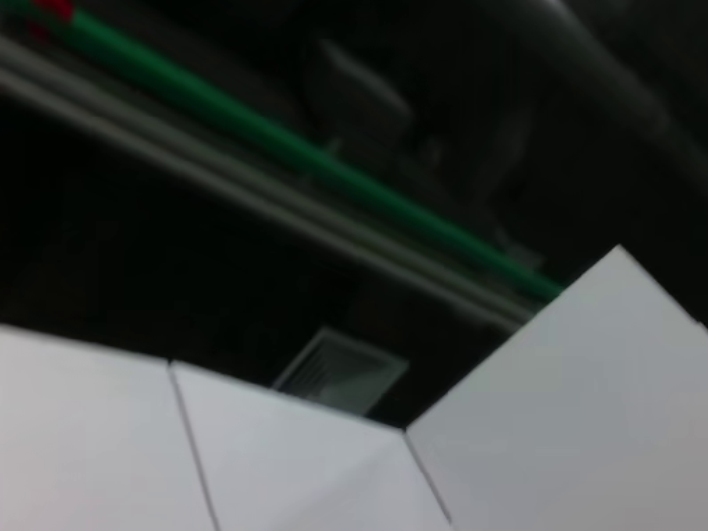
Q: What's the range from the camera to the louvred vent grille (feet)? Say it as you would aloud. Don't guess: give 'can't see it' if it isn't shown.
A: ten feet
Q: Tell me the distance between the camera and the green pipe seen at column 232, row 113. Answer in feet. Say it as you would aloud. Don't guess: give 'can't see it' if it isn't shown.
A: seven feet
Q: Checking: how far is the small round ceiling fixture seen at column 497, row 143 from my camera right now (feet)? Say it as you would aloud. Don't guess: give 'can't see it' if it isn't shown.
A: can't see it
Q: Guess how far the pale grey rail seen at column 191, row 168 is from the lens. Answer in feet. Say it as you would aloud. Don't guess: give 'can't see it' if it isn't shown.
A: seven feet
